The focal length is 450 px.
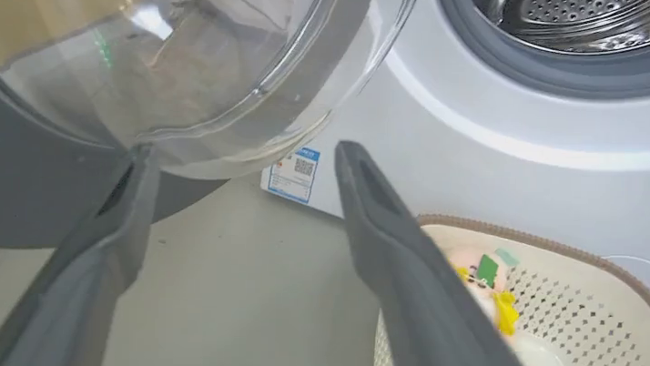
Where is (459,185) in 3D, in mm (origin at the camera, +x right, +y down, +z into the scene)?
(168, 2, 604)

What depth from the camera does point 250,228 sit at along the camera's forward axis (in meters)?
0.716

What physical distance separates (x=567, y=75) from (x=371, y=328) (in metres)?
0.387

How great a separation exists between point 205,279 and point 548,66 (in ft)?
1.656

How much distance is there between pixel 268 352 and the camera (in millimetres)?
578

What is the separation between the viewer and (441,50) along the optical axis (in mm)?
512

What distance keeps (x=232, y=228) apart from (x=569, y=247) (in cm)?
45.2

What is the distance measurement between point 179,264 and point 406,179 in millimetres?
343

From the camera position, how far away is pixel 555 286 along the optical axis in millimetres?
606

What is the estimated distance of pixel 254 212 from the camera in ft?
2.429

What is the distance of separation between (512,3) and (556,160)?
35.3 centimetres

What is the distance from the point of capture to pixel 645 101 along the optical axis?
0.499 metres

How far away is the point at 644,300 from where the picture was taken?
0.549m

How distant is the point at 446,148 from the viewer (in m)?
0.573

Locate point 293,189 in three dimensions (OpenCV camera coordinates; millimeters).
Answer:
(-51, 11, 695)

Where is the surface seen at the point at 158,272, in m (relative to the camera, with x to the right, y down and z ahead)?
(-0.239, 0.130, 0.628)

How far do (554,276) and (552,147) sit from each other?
0.161 metres

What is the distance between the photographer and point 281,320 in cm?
61.2
